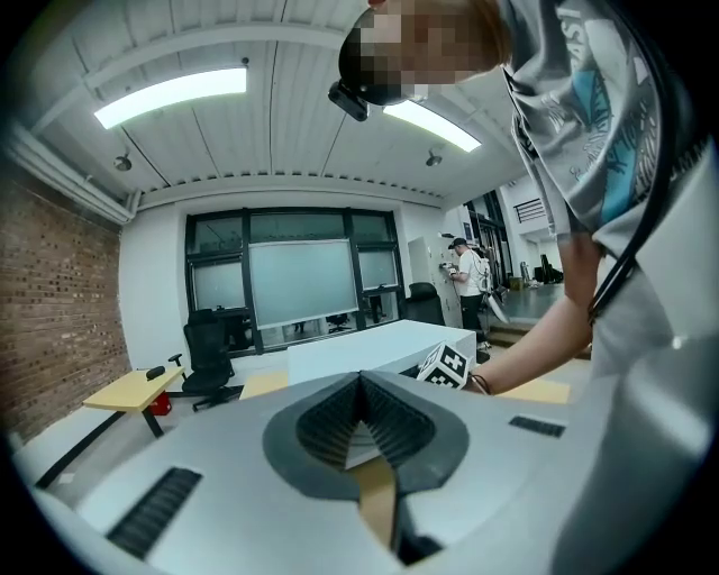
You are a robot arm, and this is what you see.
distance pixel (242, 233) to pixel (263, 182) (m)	0.9
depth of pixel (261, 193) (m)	2.2
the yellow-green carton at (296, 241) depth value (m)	no yellow-green carton visible
